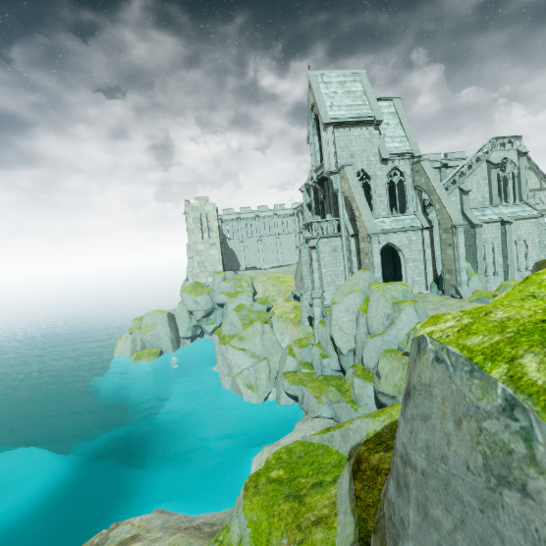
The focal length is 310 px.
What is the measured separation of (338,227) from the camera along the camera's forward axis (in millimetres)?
30540

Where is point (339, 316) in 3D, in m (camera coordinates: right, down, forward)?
(4.77, 3.10, 22.88)

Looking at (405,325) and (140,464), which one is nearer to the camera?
(405,325)

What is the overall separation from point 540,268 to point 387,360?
38.3ft

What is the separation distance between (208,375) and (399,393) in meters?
24.2

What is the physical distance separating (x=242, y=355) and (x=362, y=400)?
1269 cm

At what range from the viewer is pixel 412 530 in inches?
51.5

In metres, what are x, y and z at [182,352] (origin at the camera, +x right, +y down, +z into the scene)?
(-13.00, 11.21, 45.30)

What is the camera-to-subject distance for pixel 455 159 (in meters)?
32.0

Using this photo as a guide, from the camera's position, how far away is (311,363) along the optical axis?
27.1m

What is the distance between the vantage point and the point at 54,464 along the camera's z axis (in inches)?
903

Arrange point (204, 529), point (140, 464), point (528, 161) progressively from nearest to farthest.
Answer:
point (204, 529) < point (140, 464) < point (528, 161)

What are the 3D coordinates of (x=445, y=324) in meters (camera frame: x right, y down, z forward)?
(0.66, 0.20, 1.23)

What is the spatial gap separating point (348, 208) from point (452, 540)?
27870mm

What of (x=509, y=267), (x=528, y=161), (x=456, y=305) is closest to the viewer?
(x=456, y=305)

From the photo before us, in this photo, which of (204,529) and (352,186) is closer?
(204,529)

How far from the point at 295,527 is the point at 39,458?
2709cm

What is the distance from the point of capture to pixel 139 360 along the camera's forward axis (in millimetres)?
40538

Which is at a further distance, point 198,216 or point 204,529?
point 198,216

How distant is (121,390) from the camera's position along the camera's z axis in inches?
1560

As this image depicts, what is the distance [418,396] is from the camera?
123 cm

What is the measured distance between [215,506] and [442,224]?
24.8 m

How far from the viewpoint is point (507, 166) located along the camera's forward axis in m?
33.4
